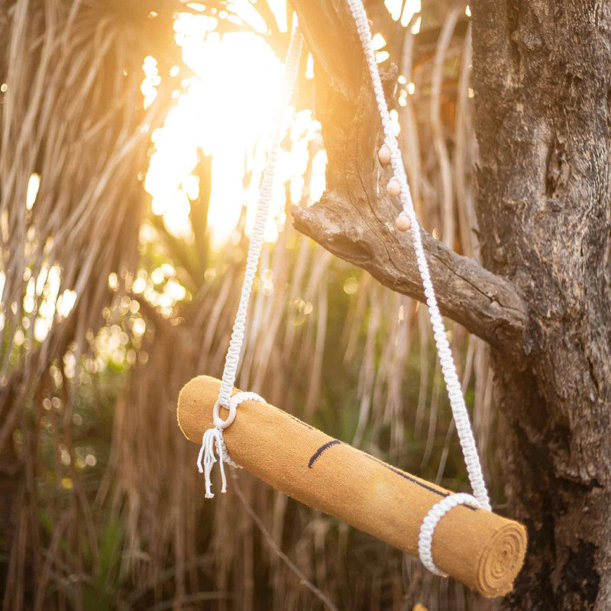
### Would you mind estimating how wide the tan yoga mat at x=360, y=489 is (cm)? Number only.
10.6

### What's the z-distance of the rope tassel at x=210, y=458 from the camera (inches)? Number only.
62.7

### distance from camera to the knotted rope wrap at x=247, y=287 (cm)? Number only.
158.0

